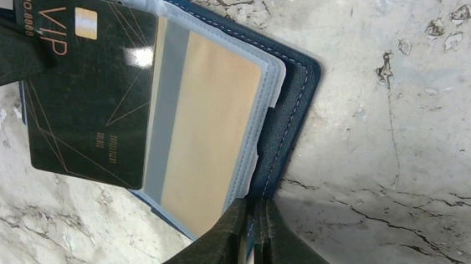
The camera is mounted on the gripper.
Give the along-axis distance from the fingertip plane to the yellow-gold rectangular plastic card at [206, 125].
A: 52 mm
B: 32 mm
C: 20 mm
-> C
Please estimate how far the navy-blue folding card holder at [294, 100] lies ahead of the gripper tips along its pointing axis. Measure in mm. Roughly is fine.
-> 15 mm.
To center the gripper on the navy-blue folding card holder at [294, 100], go left or right?
A: right
B: left
-> A
So is the yellow-gold rectangular plastic card at [206, 125] left of the fingers, or right of them?
A: right
B: left
-> B
